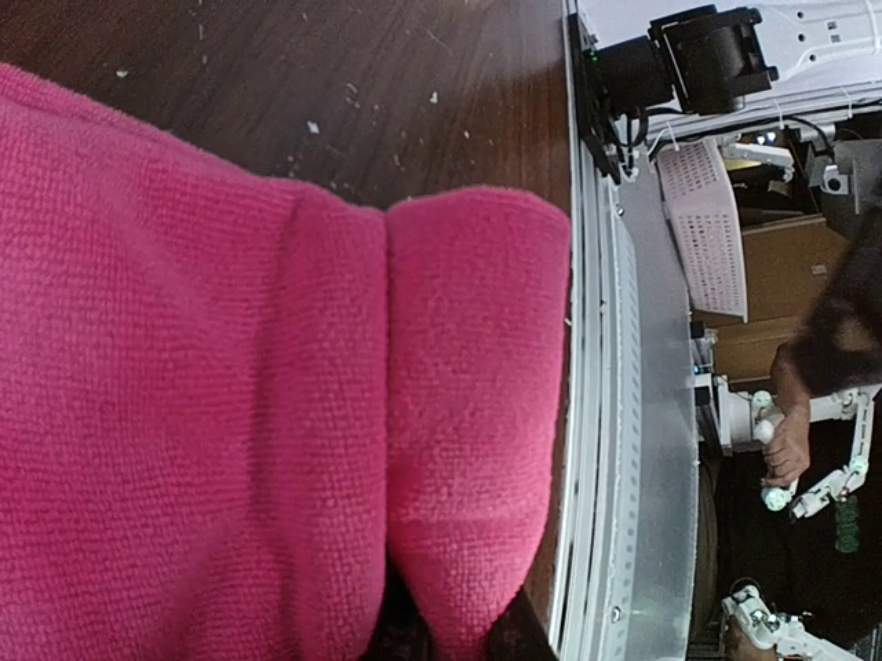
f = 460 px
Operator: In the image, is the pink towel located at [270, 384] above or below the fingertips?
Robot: The pink towel located at [270, 384] appears above the fingertips in the image.
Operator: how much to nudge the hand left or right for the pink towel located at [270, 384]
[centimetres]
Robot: Should be 2.8 cm left.
